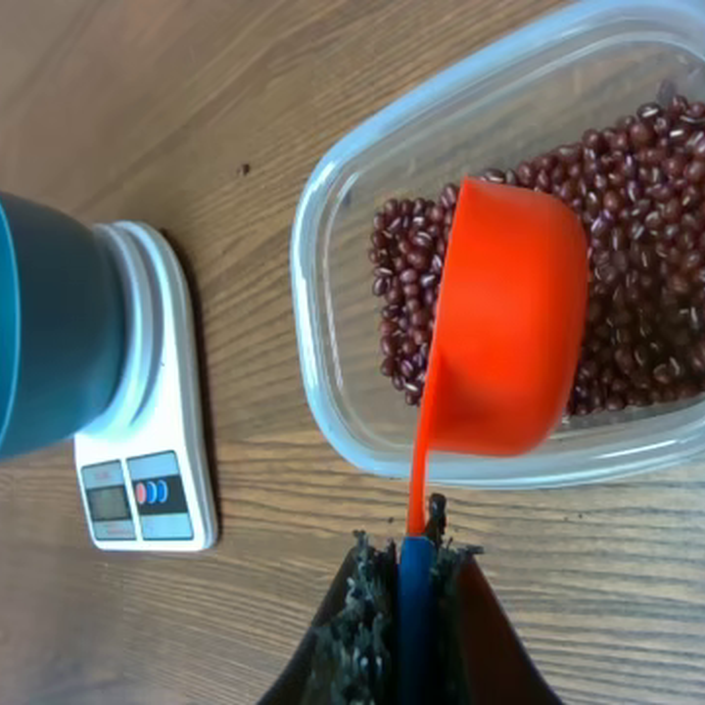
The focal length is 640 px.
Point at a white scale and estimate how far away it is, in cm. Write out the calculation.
Location: (143, 470)
Edge pixels: (115, 224), (152, 549)
Size in the image = √((152 - 115)² + (549 - 224)²) = 327 px
True size ≈ 21.0 cm
Distance from the camera = focal length × true size / size in the image = 640 × 21.0 / 327 = 41.1 cm
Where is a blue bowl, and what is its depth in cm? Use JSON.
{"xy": [30, 286], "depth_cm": 32.5}
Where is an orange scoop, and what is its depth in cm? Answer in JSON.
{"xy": [504, 353], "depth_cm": 12.4}
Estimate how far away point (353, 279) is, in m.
0.232
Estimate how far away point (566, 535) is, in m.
0.240
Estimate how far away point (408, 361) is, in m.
0.229
